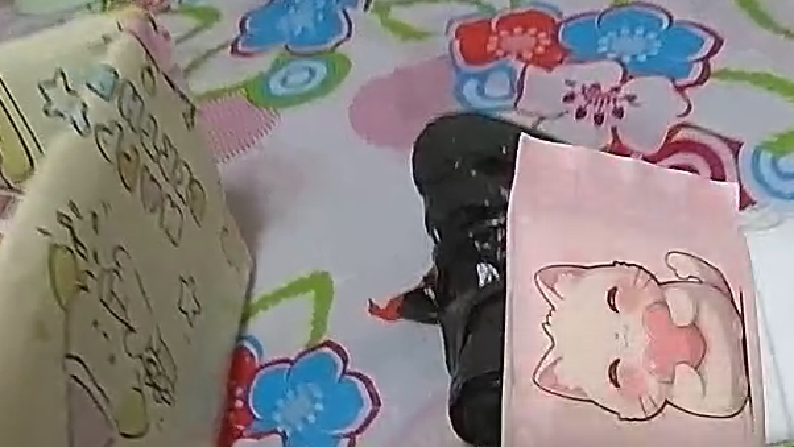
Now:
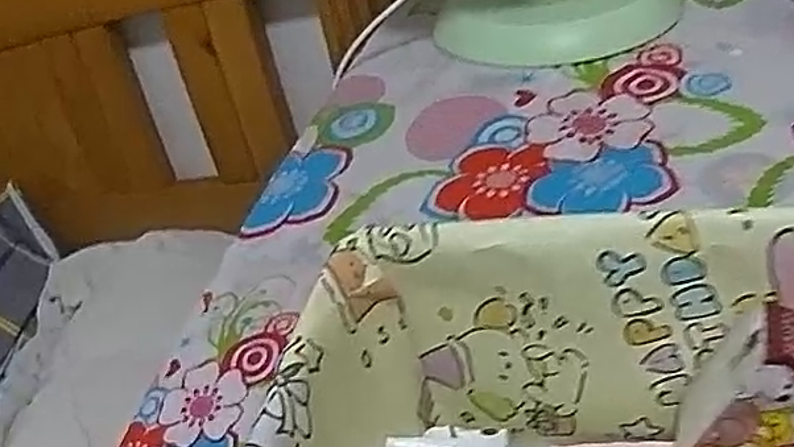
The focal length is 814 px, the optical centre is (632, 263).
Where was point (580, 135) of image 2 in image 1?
hidden
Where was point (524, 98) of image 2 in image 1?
hidden
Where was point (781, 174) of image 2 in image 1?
[205, 60]
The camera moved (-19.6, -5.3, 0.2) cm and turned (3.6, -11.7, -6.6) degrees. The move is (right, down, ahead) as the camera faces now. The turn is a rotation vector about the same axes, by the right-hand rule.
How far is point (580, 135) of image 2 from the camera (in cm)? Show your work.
Match in image 1: hidden, so can't triangulate
Depth by eye ≈ 43.2 cm
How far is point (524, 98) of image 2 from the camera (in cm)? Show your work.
Match in image 1: hidden, so can't triangulate
Depth by eye ≈ 46.8 cm
